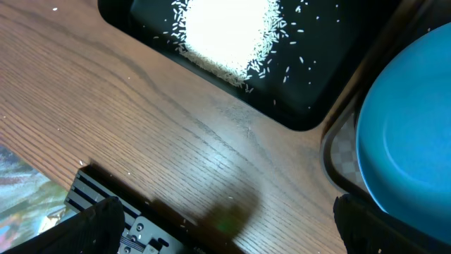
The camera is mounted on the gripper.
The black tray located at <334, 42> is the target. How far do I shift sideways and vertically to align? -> Right: 11.3 cm; up: 4.7 cm.
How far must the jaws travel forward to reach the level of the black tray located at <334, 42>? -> ~18.5 cm.
